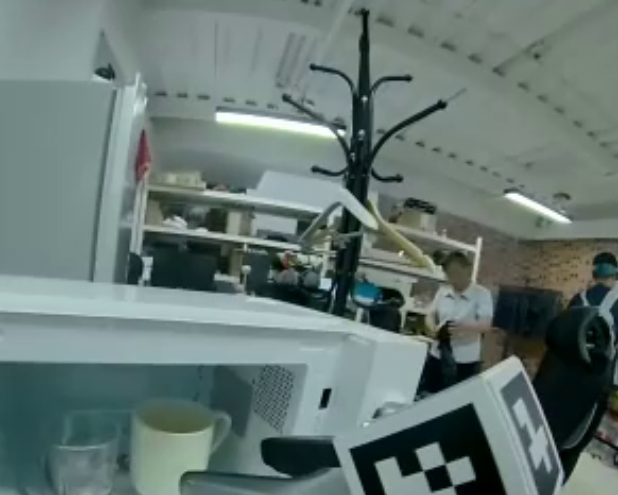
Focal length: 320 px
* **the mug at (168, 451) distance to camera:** 0.229 meters
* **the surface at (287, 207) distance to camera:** 3.692 meters
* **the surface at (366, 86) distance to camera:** 0.877 meters
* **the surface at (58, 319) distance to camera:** 0.148 meters
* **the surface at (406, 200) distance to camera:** 4.101 meters
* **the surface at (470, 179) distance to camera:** 4.514 meters
